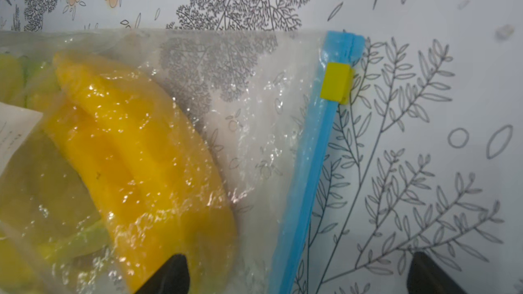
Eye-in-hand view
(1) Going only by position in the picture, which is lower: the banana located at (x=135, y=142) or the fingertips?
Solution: the fingertips
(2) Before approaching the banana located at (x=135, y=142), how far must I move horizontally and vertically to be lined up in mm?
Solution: 69 millimeters left; 22 millimeters up
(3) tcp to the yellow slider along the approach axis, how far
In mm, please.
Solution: 36 millimeters
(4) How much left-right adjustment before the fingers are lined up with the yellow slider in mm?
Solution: 16 millimeters right
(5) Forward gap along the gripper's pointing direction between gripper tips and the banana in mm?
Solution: 39 millimeters
